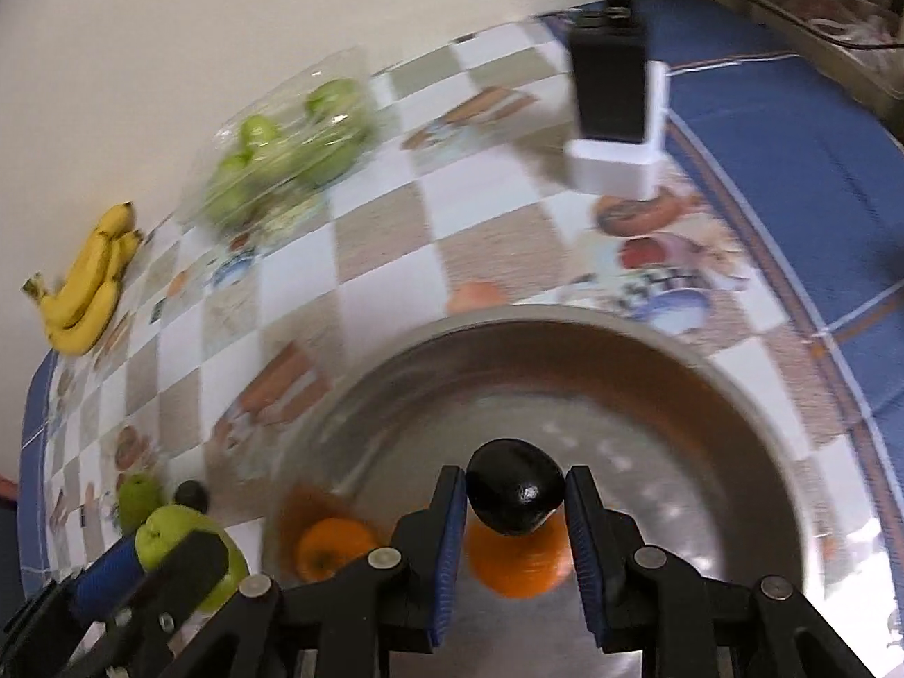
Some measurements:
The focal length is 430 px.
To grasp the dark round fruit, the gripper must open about 0.028 m.
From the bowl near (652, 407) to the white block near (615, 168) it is 0.126 m.
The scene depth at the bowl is 0.169 m.
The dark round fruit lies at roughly 0.113 m from the camera.
